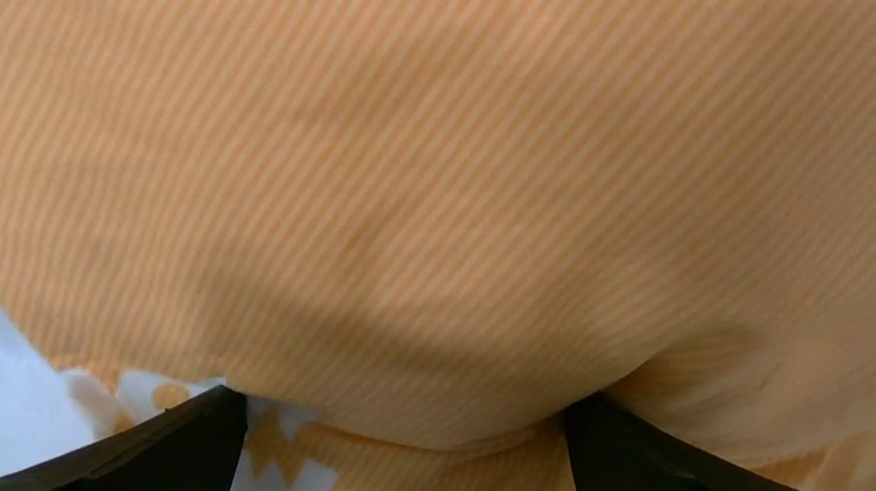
The Euclidean distance from the gripper fingertips to the striped orange fabric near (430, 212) is 63mm.
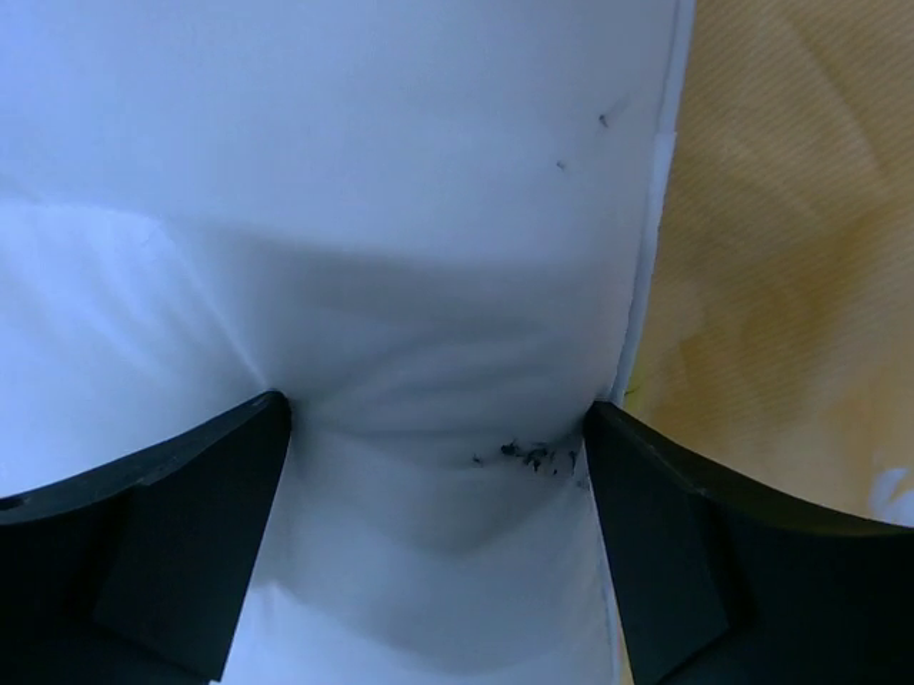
The Euclidean distance from the gripper fingertips to the pillow near (373, 213) is 53mm.
